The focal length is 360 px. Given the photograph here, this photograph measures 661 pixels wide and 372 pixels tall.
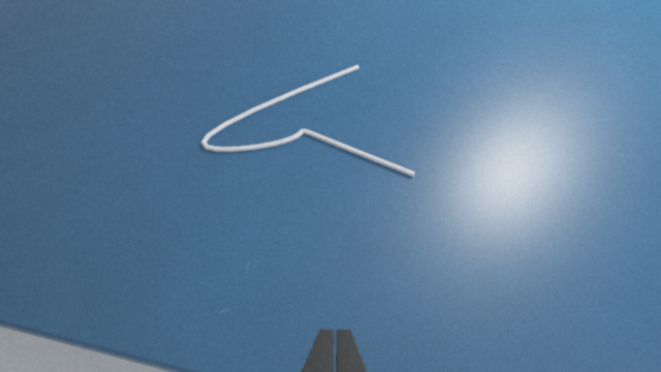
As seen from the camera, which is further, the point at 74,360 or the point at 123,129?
the point at 74,360

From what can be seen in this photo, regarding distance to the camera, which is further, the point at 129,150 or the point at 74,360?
the point at 74,360

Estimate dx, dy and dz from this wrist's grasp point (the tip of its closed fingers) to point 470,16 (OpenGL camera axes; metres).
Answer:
(0.143, 0.220, -0.267)

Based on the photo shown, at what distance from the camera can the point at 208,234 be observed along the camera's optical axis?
0.230 meters

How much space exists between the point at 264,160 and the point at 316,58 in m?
0.127

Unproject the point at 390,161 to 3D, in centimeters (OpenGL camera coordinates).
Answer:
(4.4, 1.8, -26.1)

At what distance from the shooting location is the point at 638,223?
0.745ft

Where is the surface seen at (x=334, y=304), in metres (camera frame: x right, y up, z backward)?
(0.002, -0.067, -0.202)

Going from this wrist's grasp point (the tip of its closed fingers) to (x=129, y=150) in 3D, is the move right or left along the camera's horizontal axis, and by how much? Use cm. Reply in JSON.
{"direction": "left", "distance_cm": 15.4}

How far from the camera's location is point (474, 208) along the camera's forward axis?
0.776 ft

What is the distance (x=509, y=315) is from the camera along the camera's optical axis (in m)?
0.196

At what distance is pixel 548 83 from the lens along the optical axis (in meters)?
0.306

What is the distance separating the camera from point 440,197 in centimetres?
24.2

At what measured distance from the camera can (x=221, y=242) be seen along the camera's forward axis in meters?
0.226

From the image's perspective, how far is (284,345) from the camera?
19.0 centimetres

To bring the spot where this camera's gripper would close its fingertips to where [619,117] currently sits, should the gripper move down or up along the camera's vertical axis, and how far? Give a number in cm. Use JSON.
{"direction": "up", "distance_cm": 9.9}

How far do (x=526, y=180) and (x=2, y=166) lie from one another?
0.379m

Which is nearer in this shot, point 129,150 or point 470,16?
point 129,150

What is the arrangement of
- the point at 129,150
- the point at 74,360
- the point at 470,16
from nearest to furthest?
the point at 129,150
the point at 470,16
the point at 74,360

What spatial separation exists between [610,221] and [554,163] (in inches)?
2.01

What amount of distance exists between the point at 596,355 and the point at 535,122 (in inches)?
6.64

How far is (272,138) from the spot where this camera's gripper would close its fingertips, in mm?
198

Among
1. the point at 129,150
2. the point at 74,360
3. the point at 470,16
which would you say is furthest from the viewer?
the point at 74,360

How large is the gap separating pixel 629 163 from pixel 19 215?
1.387 feet

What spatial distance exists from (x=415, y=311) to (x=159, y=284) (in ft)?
0.487

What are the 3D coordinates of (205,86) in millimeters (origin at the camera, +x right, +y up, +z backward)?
(-110, 87, -314)

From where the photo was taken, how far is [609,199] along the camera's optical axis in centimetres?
23.8
